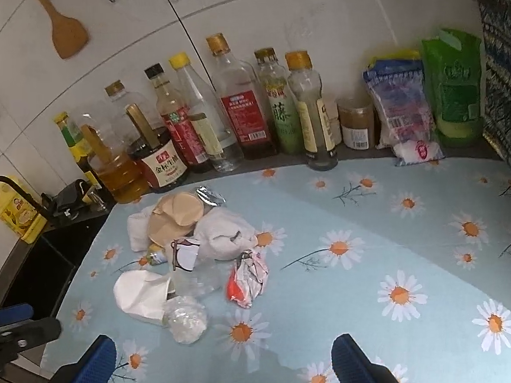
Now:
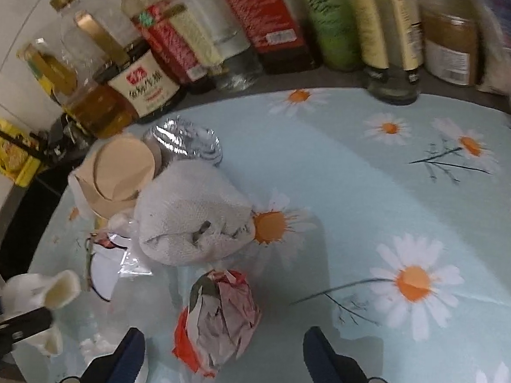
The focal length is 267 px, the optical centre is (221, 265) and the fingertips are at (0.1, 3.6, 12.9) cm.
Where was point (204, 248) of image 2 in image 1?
[237, 244]
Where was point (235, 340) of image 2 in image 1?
[260, 282]
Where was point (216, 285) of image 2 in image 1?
[249, 255]
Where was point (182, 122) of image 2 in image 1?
[207, 188]
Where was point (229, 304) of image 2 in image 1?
[256, 262]
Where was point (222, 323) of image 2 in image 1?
[254, 271]
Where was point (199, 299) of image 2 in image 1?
[242, 261]
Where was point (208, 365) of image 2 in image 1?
[249, 297]
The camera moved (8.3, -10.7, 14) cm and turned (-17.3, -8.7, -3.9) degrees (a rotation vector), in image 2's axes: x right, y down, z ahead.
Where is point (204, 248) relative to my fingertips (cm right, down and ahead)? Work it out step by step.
Match in image 1: (237, 244)
Lens distortion: small
Without the rotation = (237, 244) rotated by (17.3, 8.7, 3.9) degrees = (286, 159)
Parallax in y = 159 - 248 = -89 px
Pixels from centre = 159 - 265 = -106 px
Depth = (focal length * move down - pixels from centre * move ahead) / parallax = (267 * (-10.7) - (-106) * 14) / (-89) = (-2856.9 - (-1484)) / (-89) = -1372.9 / (-89) = 15.4 cm
Right of the camera = (x - centre x) * depth / focal length = (204 - 221) * 15.4 / 267 = -1.0 cm
Down from the camera = (y - centre y) * depth / focal length = (248 - 265) * 15.4 / 267 = -1.0 cm
From the fingertips = (right, down, depth) - fingertips = (-1.0, -1.0, 15.4) - (0.1, 3.6, 12.9) = (-1.1, -4.6, 2.5) cm
Would the fingertips close on that exact spot? no
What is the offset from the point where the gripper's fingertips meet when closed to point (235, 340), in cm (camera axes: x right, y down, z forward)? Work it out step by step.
Match in image 1: (260, 282)
Lens distortion: small
Without the rotation = (260, 282) rotated by (17.3, 8.7, 3.9) degrees = (306, 203)
Parallax in y = 203 - 340 = -137 px
Pixels from centre = 203 - 265 = -62 px
Depth = (focal length * move down - pixels from centre * move ahead) / parallax = (267 * (-10.7) - (-62) * 14) / (-137) = (-2856.9 - (-868)) / (-137) = -1988.9 / (-137) = 14.5 cm
Right of the camera = (x - centre x) * depth / focal length = (235 - 221) * 14.5 / 267 = 0.8 cm
Down from the camera = (y - centre y) * depth / focal length = (340 - 265) * 14.5 / 267 = 4.1 cm
From the fingertips = (right, down, depth) - fingertips = (0.8, 4.1, 14.5) - (0.1, 3.6, 12.9) = (0.7, 0.5, 1.6) cm
Would the fingertips close on that exact spot? maybe
